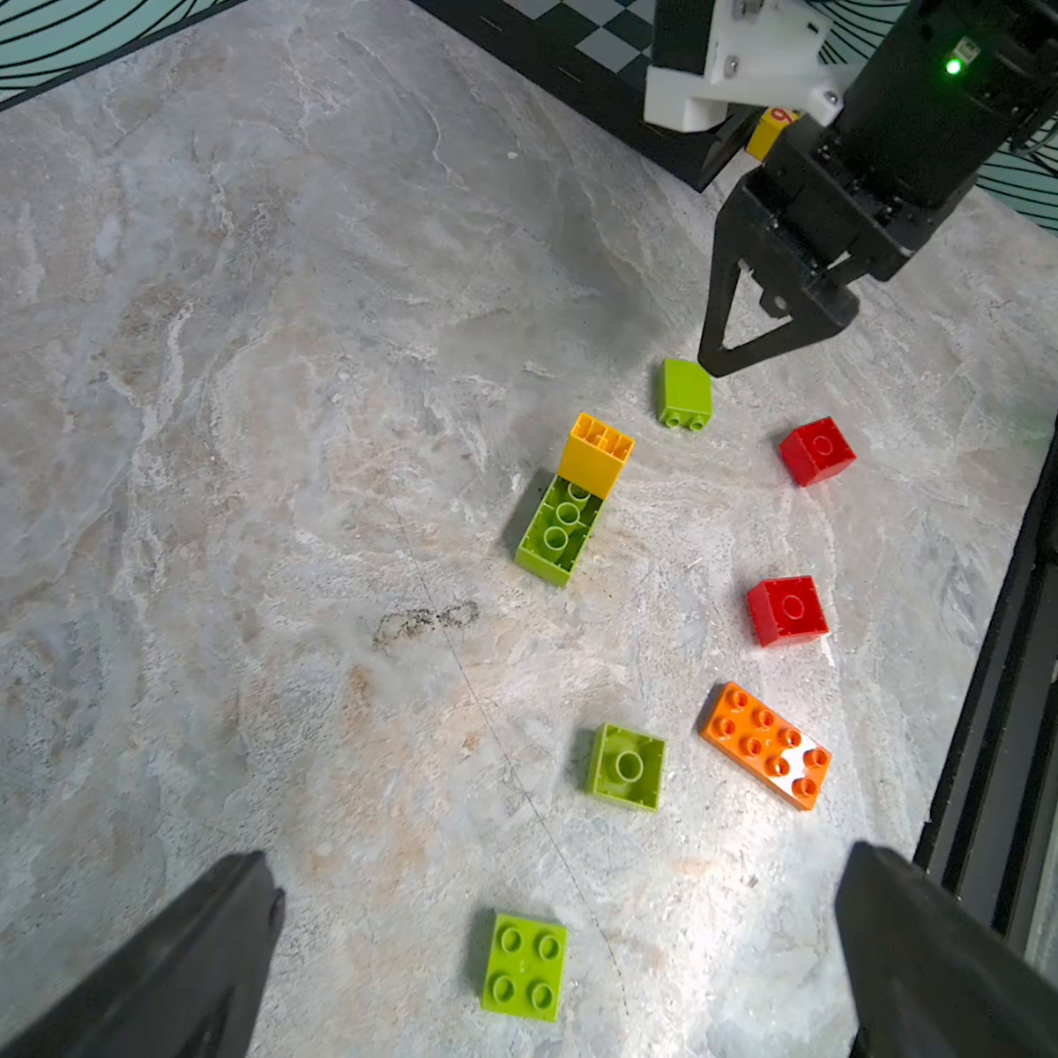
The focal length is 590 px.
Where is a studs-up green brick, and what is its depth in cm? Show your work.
Pixel: (526, 949)
Endpoints: (489, 961), (562, 974)
Size in pixels = sqrt((562 - 489)^2 + (974 - 961)^2) = 74 px
Actual size: about 3.2 cm
Depth = focal length * actual size / size in pixels = 590 * 3.2 / 74 = 25.5 cm
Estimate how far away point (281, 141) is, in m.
0.429
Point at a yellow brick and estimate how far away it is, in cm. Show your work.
Pixel: (597, 450)
Endpoints: (578, 486), (609, 427)
Size in pixels = sqrt((609 - 578)^2 + (486 - 427)^2) = 67 px
Actual size: about 3.7 cm
Depth = focal length * actual size / size in pixels = 590 * 3.7 / 67 = 32.6 cm
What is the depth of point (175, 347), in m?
0.350
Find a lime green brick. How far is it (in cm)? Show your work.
Pixel: (685, 383)
Endpoints: (684, 426), (689, 361)
Size in pixels = sqrt((689 - 684)^2 + (426 - 361)^2) = 65 px
Actual size: about 4.4 cm
Depth = focal length * actual size / size in pixels = 590 * 4.4 / 65 = 39.9 cm
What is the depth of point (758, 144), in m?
0.510
